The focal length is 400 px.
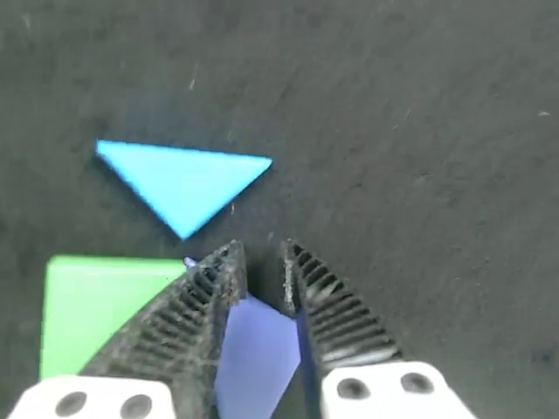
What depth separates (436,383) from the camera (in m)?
0.075

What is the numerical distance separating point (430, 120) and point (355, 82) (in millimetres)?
34

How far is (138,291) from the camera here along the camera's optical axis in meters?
0.118

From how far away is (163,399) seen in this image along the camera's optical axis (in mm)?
71

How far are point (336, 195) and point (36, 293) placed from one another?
9.7 centimetres

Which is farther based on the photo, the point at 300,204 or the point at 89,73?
the point at 300,204

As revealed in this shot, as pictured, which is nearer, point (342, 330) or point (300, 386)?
point (342, 330)

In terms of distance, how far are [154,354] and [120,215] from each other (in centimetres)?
4.9

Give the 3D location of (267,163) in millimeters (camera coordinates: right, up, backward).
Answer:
(-2, 13, -128)

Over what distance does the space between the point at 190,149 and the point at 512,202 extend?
13.3 cm

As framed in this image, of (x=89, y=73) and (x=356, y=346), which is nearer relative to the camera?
(x=356, y=346)

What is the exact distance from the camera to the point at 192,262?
0.415 feet

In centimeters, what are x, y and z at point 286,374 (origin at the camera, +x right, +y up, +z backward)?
(0.4, -6.0, -13.9)

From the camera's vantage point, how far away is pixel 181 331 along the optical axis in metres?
0.091

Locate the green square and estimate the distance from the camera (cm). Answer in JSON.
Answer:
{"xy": [97, 301], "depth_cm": 11.6}

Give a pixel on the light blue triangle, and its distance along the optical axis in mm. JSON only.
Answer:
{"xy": [184, 182], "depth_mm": 121}

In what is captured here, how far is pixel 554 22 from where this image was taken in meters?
0.163

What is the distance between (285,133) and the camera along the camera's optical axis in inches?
5.11

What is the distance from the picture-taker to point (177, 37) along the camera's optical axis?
11.6 centimetres
